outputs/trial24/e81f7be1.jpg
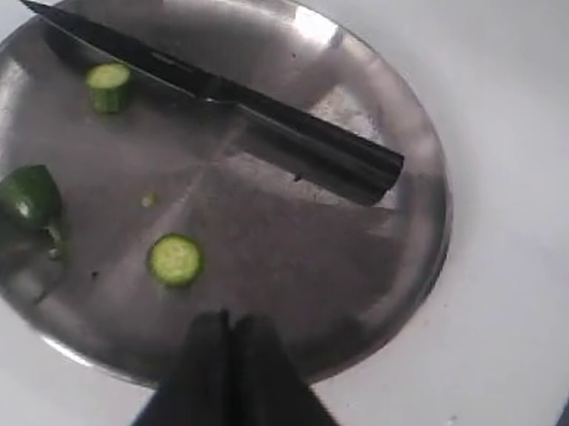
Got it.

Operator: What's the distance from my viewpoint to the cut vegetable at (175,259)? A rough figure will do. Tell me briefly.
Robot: 14 inches or so.
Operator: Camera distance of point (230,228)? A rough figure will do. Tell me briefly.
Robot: 15 inches.
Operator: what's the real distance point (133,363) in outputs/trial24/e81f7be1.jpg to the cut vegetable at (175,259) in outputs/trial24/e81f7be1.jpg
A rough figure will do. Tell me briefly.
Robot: Roughly 2 inches in a straight line.
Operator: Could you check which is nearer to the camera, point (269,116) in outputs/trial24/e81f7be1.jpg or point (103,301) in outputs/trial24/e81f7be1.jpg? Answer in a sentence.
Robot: Point (103,301) in outputs/trial24/e81f7be1.jpg sits closer.
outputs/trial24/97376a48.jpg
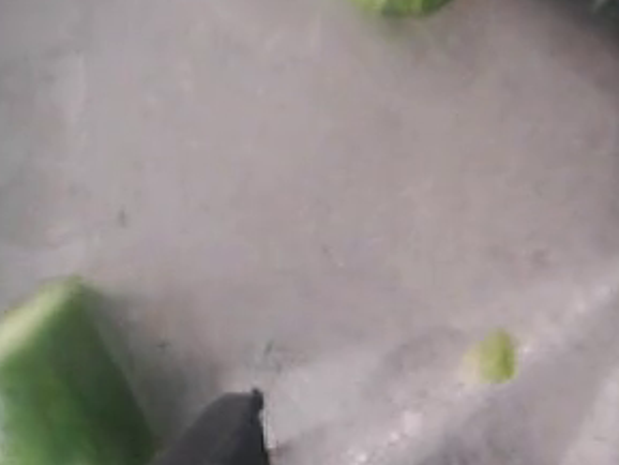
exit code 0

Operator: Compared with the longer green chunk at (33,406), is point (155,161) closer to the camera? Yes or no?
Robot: no
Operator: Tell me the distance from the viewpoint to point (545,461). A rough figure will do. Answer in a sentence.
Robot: It's about 6 inches away.
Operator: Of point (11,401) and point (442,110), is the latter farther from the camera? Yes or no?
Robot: yes
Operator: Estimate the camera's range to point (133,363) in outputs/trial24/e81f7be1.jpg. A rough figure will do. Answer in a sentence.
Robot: I'd estimate 13 inches.
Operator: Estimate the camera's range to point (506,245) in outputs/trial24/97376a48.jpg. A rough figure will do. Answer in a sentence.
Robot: The camera is 6 inches from point (506,245) in outputs/trial24/97376a48.jpg.
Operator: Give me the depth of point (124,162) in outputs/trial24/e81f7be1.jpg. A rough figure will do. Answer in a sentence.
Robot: It's about 15 inches away.
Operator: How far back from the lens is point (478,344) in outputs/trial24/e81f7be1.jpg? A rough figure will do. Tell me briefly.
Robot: Approximately 15 inches.
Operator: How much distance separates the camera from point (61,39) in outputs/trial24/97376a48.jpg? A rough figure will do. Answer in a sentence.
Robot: The depth is 7 inches.
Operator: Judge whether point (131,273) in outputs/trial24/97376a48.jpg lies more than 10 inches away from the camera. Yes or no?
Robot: no
